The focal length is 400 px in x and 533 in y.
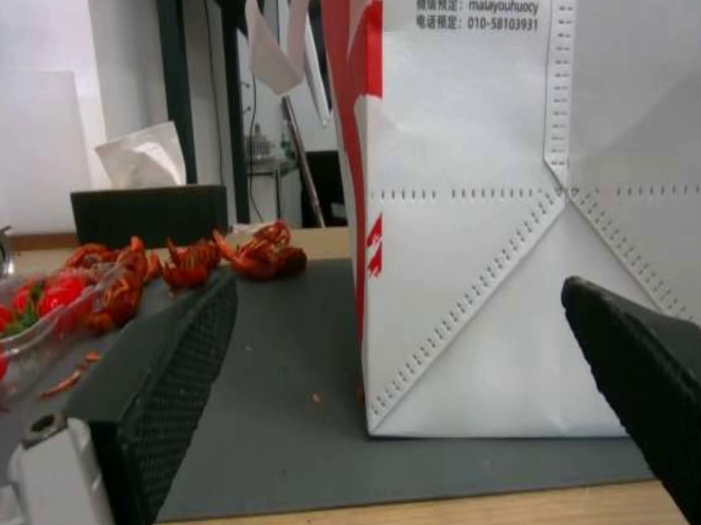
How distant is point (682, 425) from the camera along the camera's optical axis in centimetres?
7.6

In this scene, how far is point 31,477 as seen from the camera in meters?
0.07

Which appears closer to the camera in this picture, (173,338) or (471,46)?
(173,338)

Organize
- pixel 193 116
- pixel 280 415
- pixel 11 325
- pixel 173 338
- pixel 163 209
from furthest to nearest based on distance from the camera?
pixel 193 116, pixel 163 209, pixel 11 325, pixel 280 415, pixel 173 338

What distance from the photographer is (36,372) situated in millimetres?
290

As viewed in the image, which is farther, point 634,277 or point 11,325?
point 11,325

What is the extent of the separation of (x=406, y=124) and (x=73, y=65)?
808 mm

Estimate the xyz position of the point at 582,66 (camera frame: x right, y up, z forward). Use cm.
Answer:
(11.1, 7.0, 18.3)

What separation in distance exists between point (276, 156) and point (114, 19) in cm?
133.5

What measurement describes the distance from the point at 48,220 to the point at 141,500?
2.818ft

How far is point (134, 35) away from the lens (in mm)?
867

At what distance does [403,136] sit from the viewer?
18.8 cm

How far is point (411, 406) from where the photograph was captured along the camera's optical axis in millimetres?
207

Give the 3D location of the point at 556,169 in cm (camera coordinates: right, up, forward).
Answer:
(10.2, 3.5, 19.0)

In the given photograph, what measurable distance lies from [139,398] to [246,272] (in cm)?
41.9

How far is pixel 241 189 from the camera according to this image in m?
1.32

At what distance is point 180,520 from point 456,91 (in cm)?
19.8

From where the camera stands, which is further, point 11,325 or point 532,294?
point 11,325

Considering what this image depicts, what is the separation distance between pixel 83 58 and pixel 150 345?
2.780ft

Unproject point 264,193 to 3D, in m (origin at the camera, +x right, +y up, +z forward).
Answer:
(-0.401, 0.244, 1.861)

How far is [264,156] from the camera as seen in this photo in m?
1.93

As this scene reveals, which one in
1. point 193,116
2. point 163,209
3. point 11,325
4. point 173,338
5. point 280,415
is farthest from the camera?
point 193,116

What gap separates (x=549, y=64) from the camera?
7.24 inches
